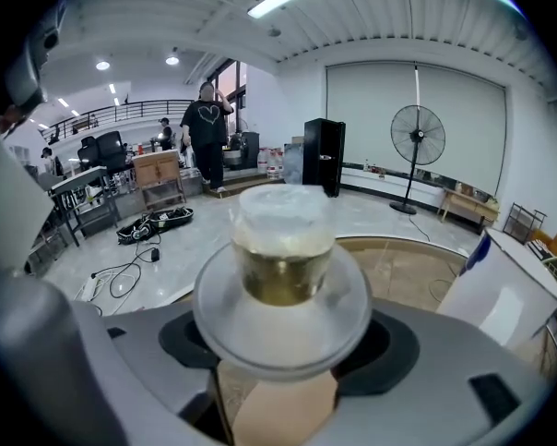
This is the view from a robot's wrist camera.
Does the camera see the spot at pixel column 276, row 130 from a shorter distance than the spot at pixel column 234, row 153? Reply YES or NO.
NO
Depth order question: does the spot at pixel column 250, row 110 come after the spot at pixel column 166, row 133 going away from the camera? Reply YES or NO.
NO
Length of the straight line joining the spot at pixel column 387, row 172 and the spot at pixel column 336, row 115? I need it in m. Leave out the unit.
1.53
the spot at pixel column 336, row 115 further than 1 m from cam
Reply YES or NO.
YES
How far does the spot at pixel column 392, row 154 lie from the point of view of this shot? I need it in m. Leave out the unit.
1.93
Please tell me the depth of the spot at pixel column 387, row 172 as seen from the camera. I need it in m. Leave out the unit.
2.09
